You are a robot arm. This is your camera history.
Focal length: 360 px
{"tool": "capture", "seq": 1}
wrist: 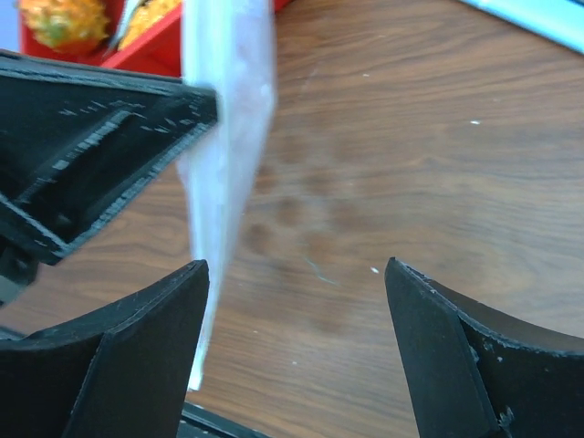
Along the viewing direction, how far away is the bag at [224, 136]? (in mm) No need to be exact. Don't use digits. one hundred fifty millimetres
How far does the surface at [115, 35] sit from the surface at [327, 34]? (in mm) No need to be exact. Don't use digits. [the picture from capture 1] three hundred thirty-four millimetres
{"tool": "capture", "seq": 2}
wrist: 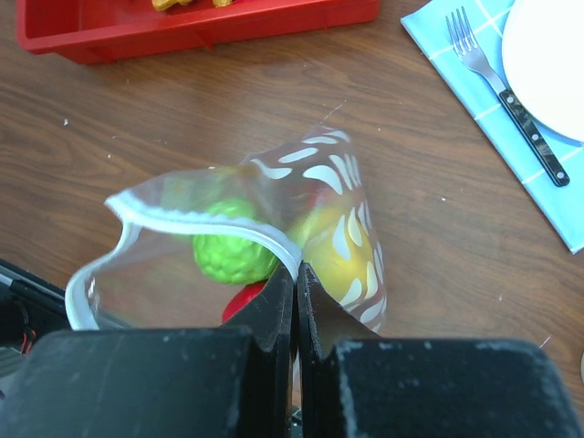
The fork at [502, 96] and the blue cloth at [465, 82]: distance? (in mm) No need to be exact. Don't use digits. forty millimetres
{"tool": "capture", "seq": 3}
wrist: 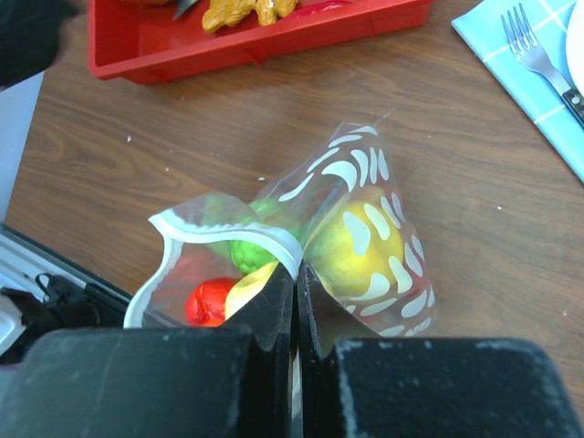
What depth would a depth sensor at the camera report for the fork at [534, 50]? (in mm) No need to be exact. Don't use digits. three hundred fifty-nine millimetres
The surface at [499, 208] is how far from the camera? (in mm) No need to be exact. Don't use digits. three hundred seventy-three millimetres
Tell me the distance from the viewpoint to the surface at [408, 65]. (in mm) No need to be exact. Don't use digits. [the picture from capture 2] four hundred four millimetres
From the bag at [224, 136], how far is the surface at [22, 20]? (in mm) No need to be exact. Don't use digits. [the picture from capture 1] five hundred fifty-seven millimetres
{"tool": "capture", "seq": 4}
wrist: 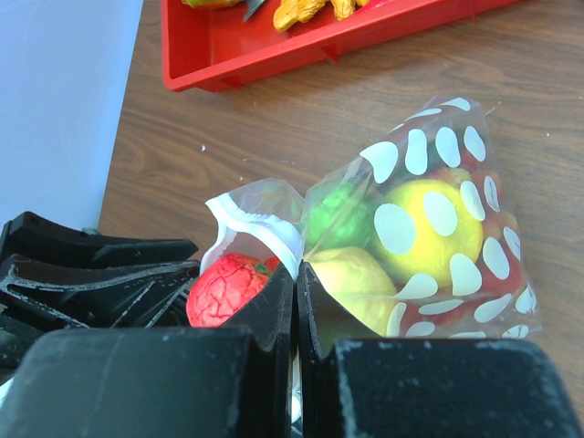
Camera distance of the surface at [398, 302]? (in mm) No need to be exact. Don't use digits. one hundred ninety-eight millimetres
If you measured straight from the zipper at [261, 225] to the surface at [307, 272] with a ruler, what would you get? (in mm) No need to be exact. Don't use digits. thirty-six millimetres
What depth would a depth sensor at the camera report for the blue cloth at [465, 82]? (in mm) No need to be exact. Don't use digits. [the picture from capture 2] three hundred eighty-five millimetres
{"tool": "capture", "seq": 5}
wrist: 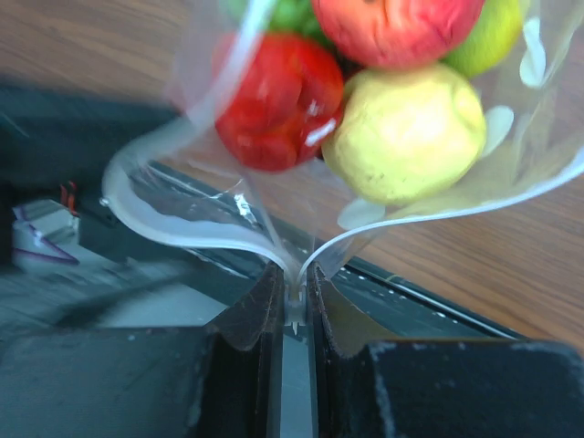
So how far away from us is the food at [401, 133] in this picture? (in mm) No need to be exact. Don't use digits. one hundred sixty-two millimetres
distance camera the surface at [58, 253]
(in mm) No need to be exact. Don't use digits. four hundred fifty-four millimetres
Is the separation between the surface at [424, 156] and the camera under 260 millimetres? yep
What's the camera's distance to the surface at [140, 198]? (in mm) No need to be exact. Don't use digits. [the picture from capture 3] five hundred thirty-one millimetres
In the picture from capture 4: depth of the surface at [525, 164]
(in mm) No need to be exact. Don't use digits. three hundred thirty millimetres
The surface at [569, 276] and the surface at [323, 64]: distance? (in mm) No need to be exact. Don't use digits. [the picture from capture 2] three hundred fifty-four millimetres
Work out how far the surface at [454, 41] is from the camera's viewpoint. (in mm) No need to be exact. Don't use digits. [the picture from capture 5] one hundred fifty-five millimetres
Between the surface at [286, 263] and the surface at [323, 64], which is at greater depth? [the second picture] the surface at [323, 64]
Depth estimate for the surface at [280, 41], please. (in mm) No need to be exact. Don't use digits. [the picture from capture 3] four hundred thirteen millimetres
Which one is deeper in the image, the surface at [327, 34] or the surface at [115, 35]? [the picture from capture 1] the surface at [115, 35]
